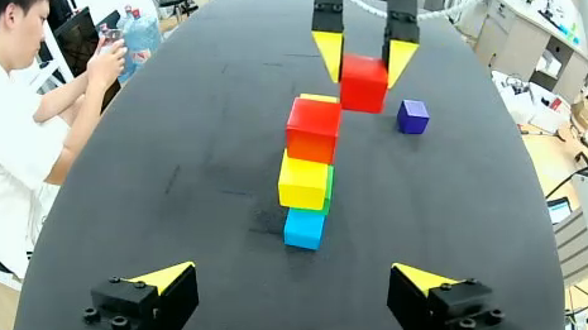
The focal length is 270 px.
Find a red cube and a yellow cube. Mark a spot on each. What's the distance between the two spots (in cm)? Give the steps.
Red cube: pixel (314, 120), depth ≈ 16.1 cm
Yellow cube: pixel (302, 177), depth ≈ 17.1 cm
Difference in the image plane ≈ 3.6 cm
Depth difference = 17.1 - 16.1 = 1.0 cm
Straight-line distance = √(difference in the image plane² + depth difference²) = √(3.6² + 1.0²) = 3.7 cm
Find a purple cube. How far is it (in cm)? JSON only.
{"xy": [412, 114], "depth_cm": 29.0}
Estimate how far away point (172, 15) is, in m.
2.117
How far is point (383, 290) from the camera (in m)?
0.207
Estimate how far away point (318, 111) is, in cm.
16.6
